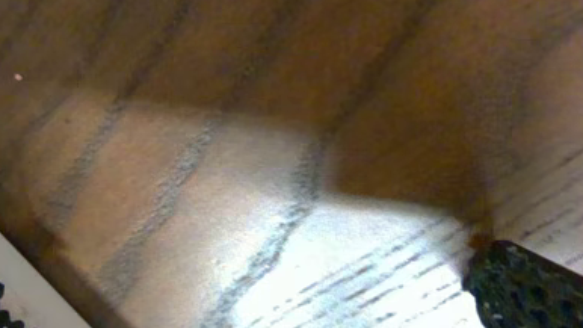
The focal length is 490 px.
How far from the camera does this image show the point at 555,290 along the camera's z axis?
3.46 inches

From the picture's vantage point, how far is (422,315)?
4.39 inches

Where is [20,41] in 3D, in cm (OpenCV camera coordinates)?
(-5.4, -2.4, 9.0)

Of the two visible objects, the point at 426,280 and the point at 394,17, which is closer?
the point at 394,17

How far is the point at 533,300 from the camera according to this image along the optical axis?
0.091m

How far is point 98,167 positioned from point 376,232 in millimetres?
59

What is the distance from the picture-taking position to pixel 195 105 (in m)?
0.095

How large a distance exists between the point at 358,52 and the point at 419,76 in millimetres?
12

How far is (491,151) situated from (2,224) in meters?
0.105

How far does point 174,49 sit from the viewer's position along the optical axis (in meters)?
0.091

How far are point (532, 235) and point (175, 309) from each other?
0.076 metres

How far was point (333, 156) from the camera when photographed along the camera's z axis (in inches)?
3.88

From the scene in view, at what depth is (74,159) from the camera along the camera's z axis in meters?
0.100

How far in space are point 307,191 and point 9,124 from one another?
65 millimetres

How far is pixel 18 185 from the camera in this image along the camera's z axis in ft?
0.337

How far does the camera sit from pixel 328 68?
0.092 meters

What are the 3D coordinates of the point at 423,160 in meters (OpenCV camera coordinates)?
(0.025, -0.001, 0.098)

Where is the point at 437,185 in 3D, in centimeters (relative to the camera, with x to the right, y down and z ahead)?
(2.8, 0.4, 10.0)

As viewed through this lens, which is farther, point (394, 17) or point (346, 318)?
point (346, 318)

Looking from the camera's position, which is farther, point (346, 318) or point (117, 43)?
point (346, 318)
